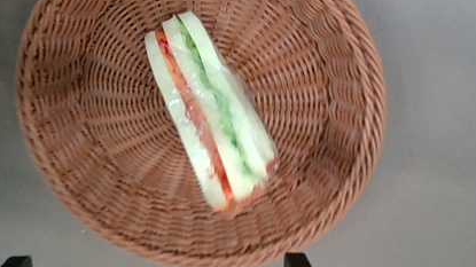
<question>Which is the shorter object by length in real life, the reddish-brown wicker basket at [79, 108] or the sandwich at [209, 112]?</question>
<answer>The sandwich.</answer>
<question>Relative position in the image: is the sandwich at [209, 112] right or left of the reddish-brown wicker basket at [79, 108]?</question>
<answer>Right.</answer>
